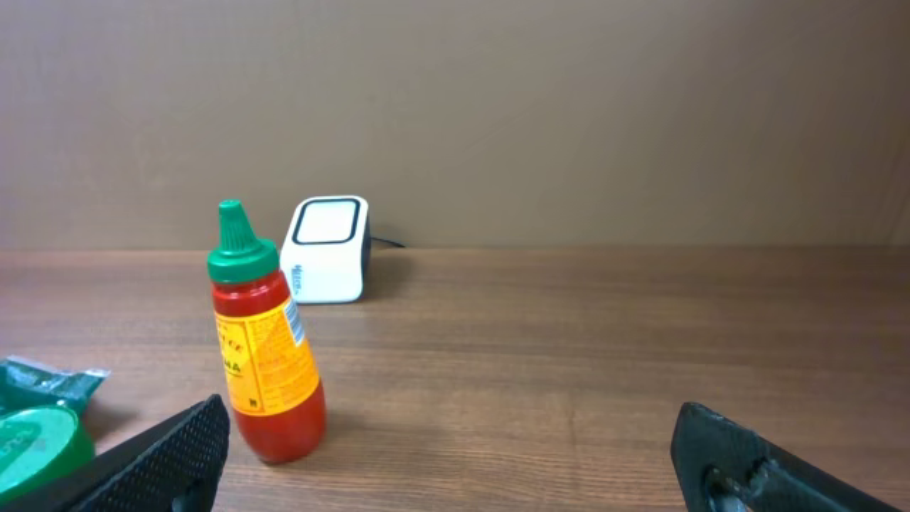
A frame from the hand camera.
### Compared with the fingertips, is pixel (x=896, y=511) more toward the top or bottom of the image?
bottom

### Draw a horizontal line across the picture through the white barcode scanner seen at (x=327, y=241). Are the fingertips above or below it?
below

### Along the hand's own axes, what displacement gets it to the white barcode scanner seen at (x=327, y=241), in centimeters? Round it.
14 cm left, 13 cm down, 40 cm forward

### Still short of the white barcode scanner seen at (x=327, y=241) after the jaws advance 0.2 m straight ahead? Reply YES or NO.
YES

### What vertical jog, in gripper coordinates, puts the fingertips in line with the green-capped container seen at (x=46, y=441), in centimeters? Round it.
12 cm down

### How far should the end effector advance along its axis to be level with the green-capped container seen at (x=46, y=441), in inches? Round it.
4 in

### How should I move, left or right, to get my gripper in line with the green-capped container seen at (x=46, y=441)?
left

